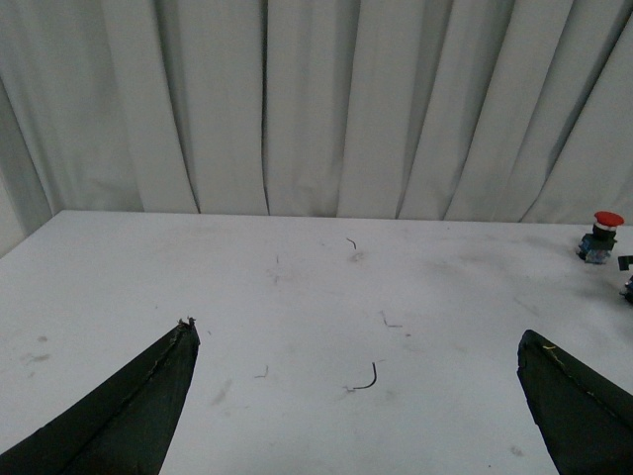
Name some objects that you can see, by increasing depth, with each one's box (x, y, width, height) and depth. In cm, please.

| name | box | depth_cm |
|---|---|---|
| red emergency stop button | [594, 211, 30, 17] | 58.2 |
| gray curtain | [0, 0, 633, 252] | 59.2 |

